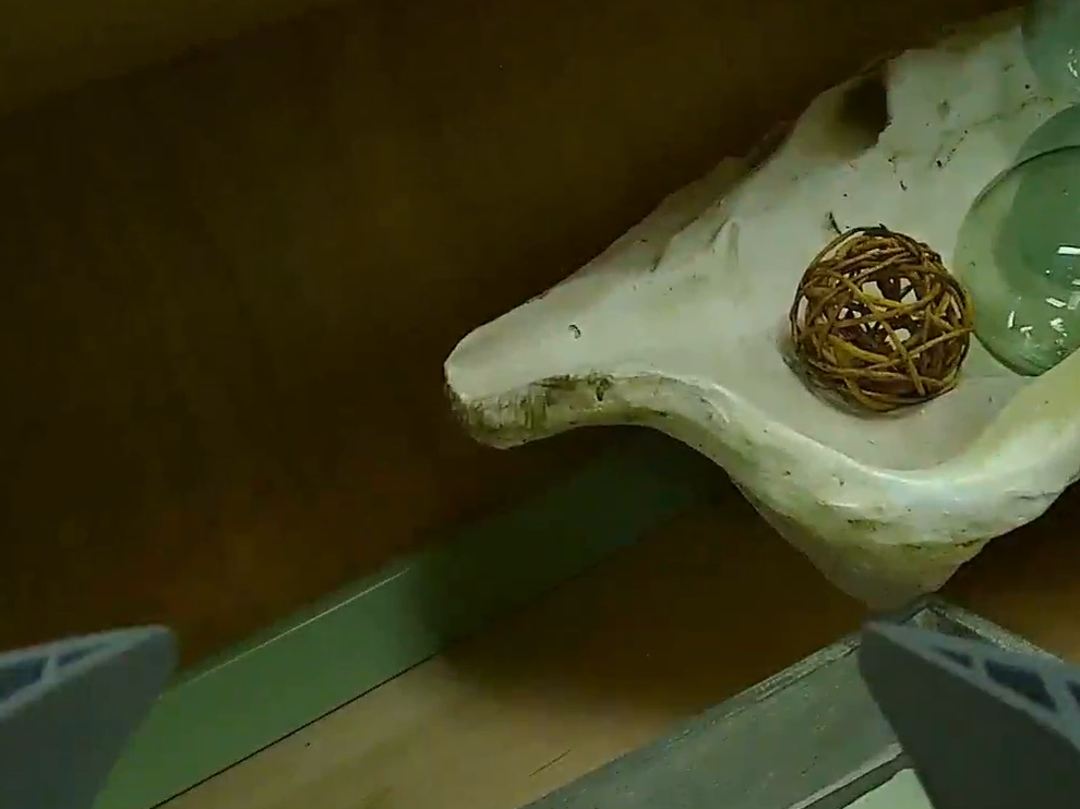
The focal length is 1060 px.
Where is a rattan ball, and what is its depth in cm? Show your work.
Position in the image: (875, 326)
Edges: (796, 291), (965, 355)
Size in the image = √((965 - 796)² + (355 - 291)²) = 181 px
Real size ≈ 7.6 cm
Distance from the camera = focal length × real size / size in the image = 1060 × 7.6 / 181 = 44.5 cm
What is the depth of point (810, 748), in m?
0.35
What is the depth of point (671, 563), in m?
0.57
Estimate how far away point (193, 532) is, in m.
0.54
